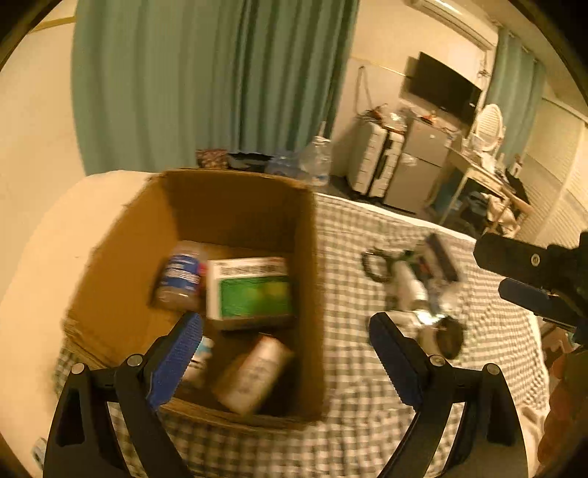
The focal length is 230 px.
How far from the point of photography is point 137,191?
46.9 cm

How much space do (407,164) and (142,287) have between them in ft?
5.815

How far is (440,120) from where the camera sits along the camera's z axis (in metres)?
1.411

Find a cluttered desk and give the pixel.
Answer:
[488,180]

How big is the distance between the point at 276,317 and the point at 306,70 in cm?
196.3

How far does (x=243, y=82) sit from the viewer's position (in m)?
1.511

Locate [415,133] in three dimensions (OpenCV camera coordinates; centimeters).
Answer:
(94.7, -85.2, 128.6)

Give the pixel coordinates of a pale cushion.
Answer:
(55, 228)

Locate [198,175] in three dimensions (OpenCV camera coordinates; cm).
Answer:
(-11.9, -10.2, 28.2)

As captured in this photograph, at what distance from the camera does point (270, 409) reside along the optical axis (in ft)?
0.689

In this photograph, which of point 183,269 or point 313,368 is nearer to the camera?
point 313,368

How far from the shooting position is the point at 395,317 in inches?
13.10

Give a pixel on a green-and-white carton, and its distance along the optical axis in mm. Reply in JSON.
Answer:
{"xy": [253, 294], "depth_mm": 248}

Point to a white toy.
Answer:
(200,356)

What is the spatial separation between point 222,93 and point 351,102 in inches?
41.58

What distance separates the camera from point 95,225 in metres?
0.372

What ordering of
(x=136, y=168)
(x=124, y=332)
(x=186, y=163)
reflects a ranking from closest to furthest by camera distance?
1. (x=124, y=332)
2. (x=136, y=168)
3. (x=186, y=163)

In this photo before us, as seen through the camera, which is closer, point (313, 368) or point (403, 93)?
point (313, 368)

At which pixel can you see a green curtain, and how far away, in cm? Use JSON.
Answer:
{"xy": [205, 81], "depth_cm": 114.0}

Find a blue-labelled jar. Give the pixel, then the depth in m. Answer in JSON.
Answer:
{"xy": [180, 275], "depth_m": 0.270}

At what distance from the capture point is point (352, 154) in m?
1.744

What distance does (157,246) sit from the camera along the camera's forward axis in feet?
0.962

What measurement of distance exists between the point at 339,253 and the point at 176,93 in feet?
3.631
